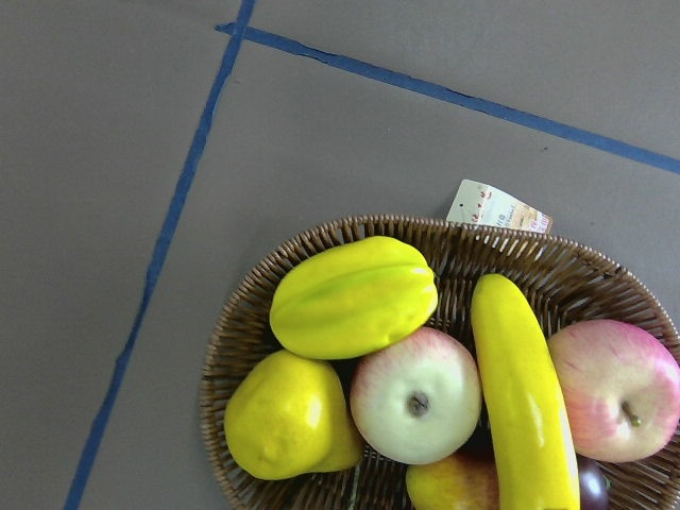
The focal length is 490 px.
Q: How far is pixel 169,112 from where the picture was taken, in centimeters? Roughly is fine.
A: 36 centimetres
Q: What's the distance from my viewpoint to pixel 167,480, in centimeters? Roughly is fine.
A: 35 centimetres
Q: Could you check if pixel 308,255 is closer to the camera than 73 centimetres? Return a boolean.
A: true
Q: Please tell me the depth of pixel 529,167 as seen from the camera. Report lengths in centimeters. Roughly is fine.
A: 36 centimetres
Q: Say whether pixel 427,154 is located less than 20 centimetres from the camera that shot this. Return a boolean.
A: false
Q: From pixel 366,481, how far is pixel 308,255, in centimeters? Roughly is fine.
A: 16 centimetres
Q: How far does pixel 366,481 lie from the point of view of this shot, in centimeters? Roughly is fine.
A: 34 centimetres
Q: Depth reading at pixel 16,157, in centimeters? Roughly is fine.
A: 36 centimetres
